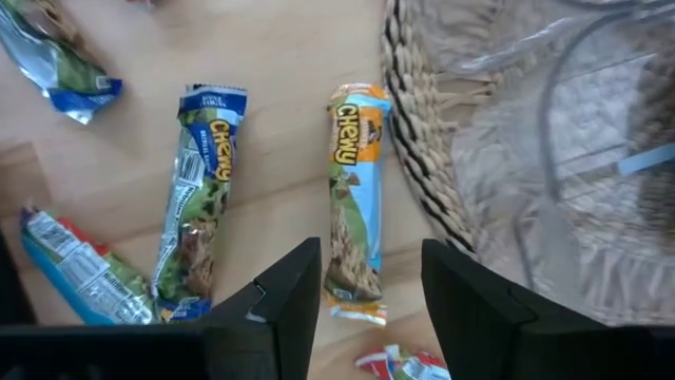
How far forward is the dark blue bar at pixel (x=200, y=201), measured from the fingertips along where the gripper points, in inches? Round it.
It's 3 in.

